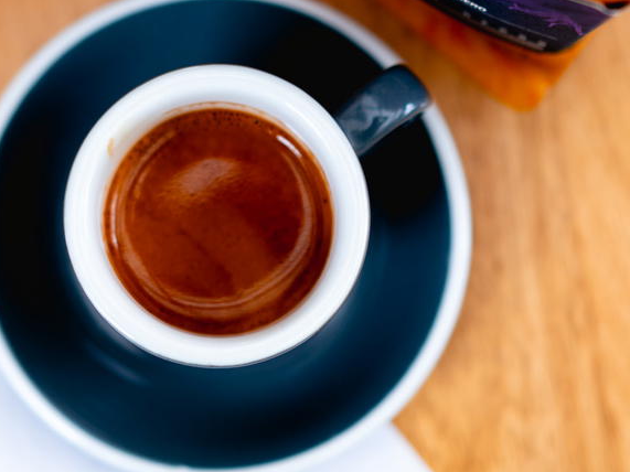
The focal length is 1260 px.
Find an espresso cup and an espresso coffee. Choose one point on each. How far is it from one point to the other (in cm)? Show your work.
Espresso cup: at (278, 110), depth ≈ 26.3 cm
Espresso coffee: at (217, 220), depth ≈ 28.7 cm
Gap in the image plane ≈ 2.6 cm
Depth gap = 28.7 - 26.3 = 2.4 cm
Total distance = sqrt(gap in the image plane^2 + depth gap^2) = sqrt(2.6^2 + 2.4^2) = 3.5 cm
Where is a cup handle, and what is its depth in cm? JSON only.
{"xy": [382, 107], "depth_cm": 25.9}
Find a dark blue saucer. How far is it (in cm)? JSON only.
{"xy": [198, 396], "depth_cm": 28.6}
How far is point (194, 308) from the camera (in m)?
0.285
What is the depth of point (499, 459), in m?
0.298
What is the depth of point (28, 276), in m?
0.289
